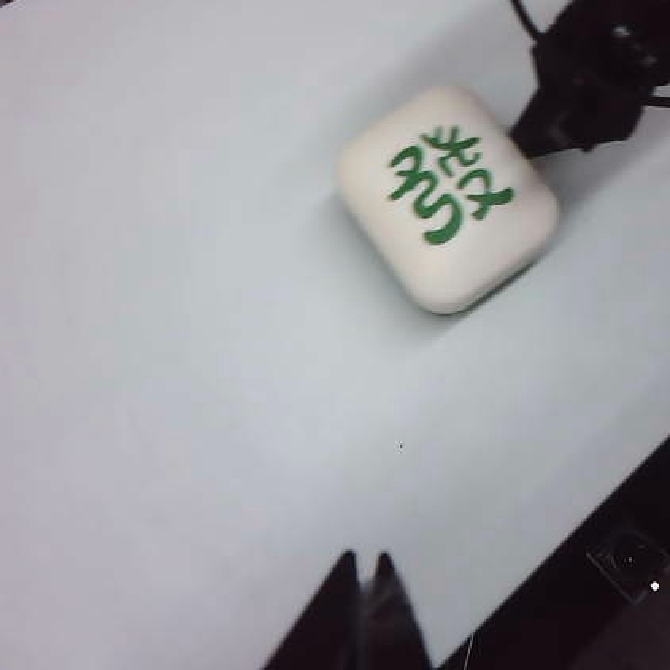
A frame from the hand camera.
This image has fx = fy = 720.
the foam mahjong @ (x=446, y=196) left-right relation to gripper: right
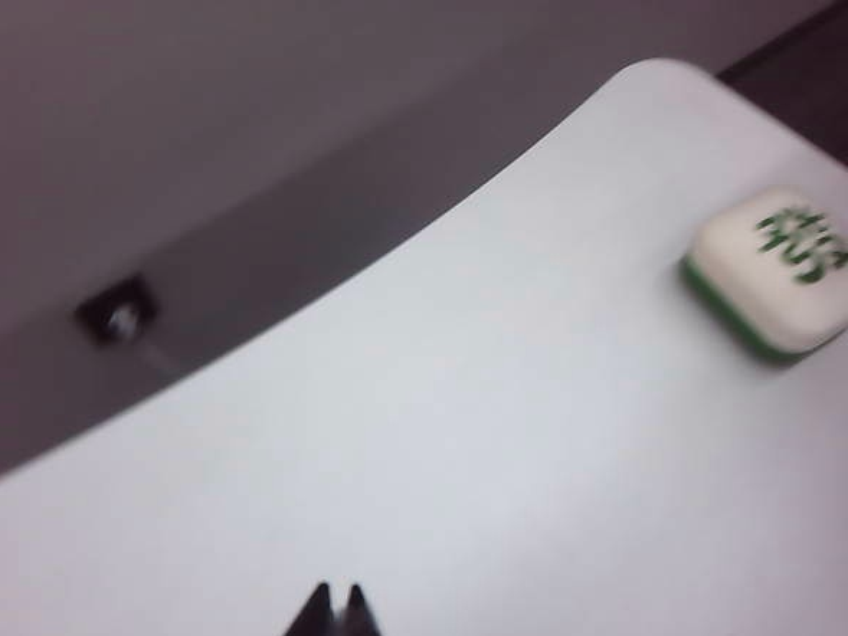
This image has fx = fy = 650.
the foam mahjong @ (x=776, y=271) left-right relation to gripper: right
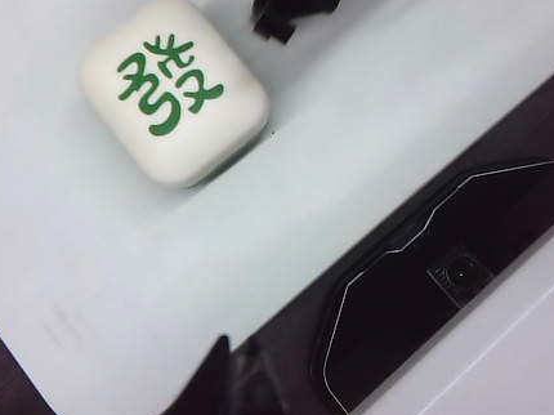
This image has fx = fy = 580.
the tile left-right relation to gripper: left
